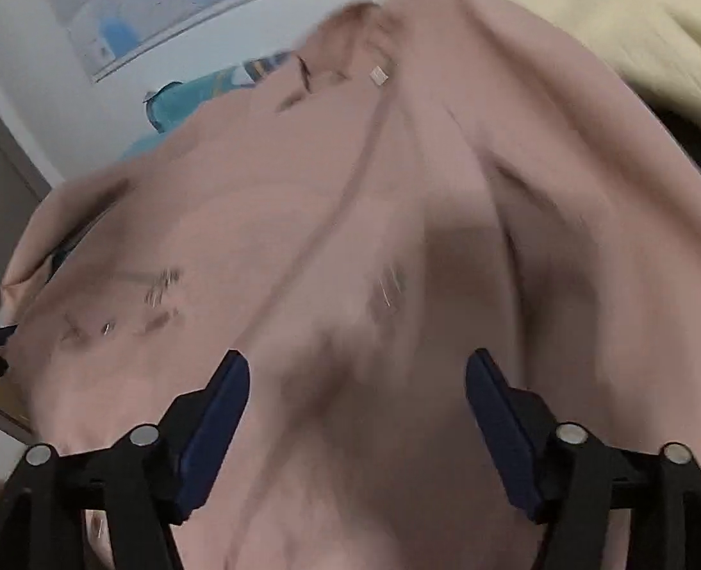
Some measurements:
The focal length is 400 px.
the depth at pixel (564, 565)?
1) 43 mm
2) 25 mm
1)
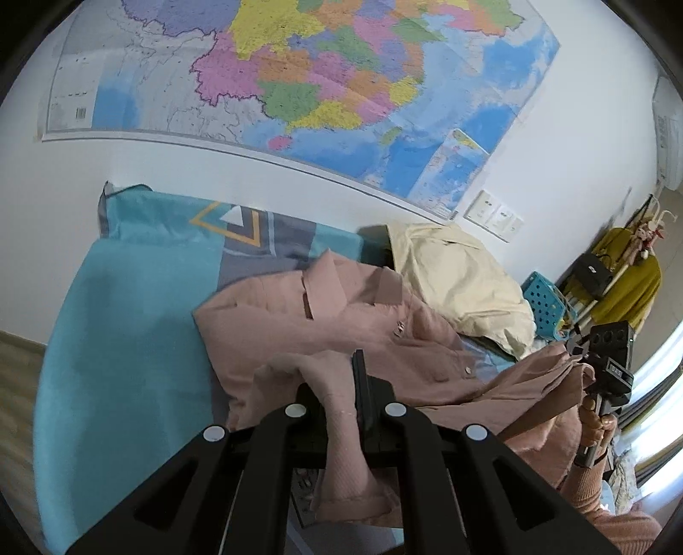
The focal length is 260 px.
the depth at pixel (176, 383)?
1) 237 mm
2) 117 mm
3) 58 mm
1)
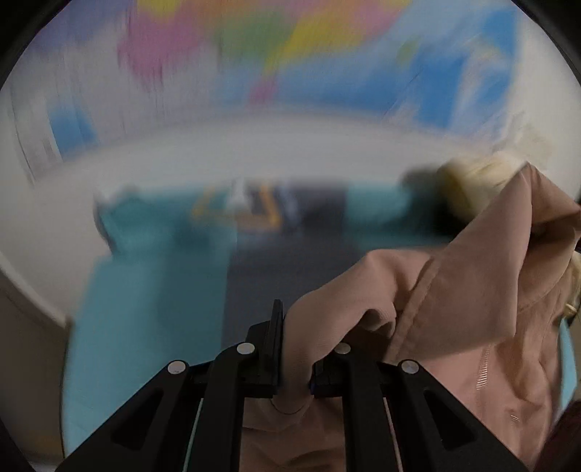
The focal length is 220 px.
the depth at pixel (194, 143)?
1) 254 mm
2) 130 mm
1)
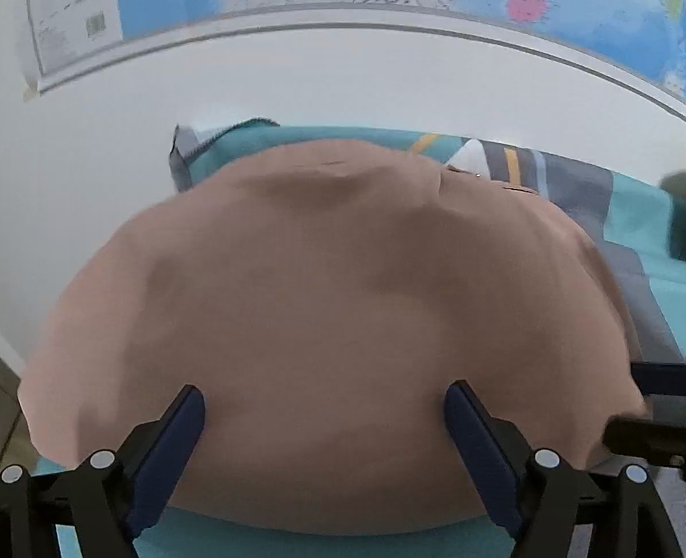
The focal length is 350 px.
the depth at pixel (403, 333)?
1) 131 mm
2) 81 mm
1)
